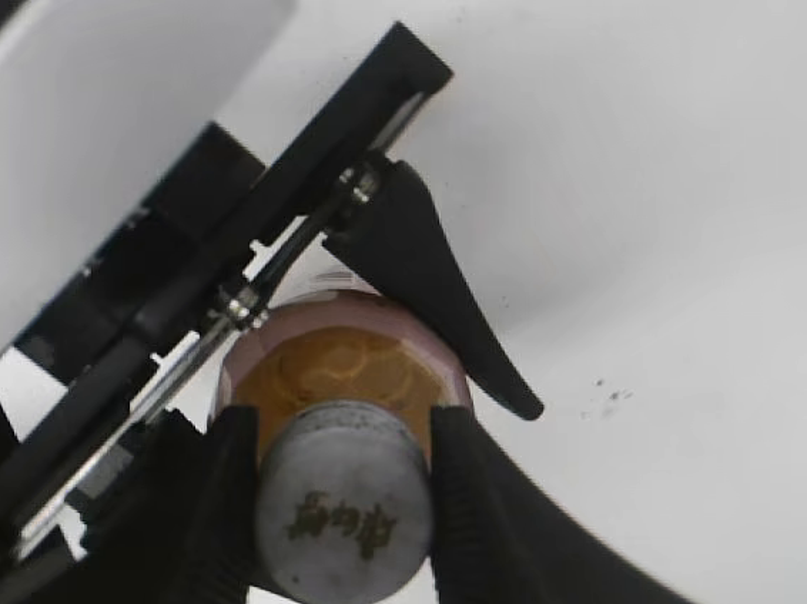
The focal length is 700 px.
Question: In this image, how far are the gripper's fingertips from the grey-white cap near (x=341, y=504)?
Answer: 1.5 cm

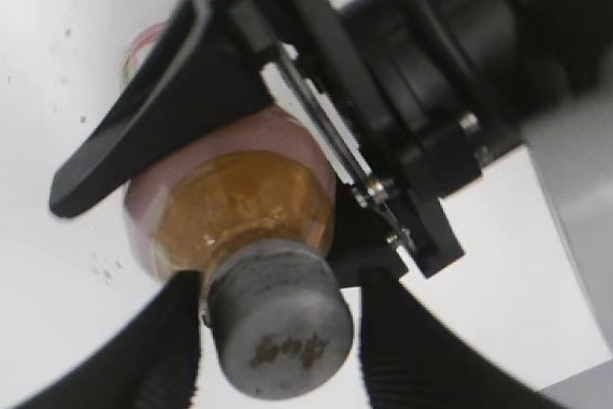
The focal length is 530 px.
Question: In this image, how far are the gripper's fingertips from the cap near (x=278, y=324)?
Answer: 1.7 cm

